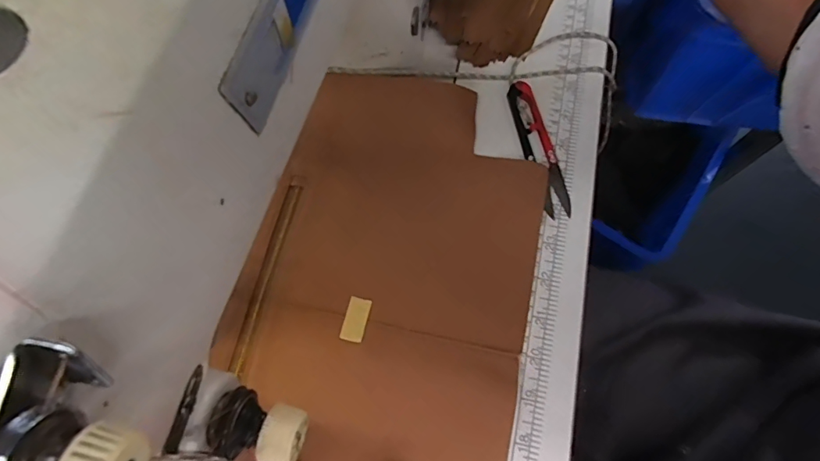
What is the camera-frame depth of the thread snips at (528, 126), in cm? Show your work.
Opposite edges: (516, 80), (568, 216)
True size across the line of sight: about 10.4 cm
Size in the image = sqrt((568 - 516)^2 + (216 - 80)^2) = 146 px
Focal length: about 460 px
Distance = focal length * true size / size in the image = 460 * 10.4 / 146 = 32.8 cm
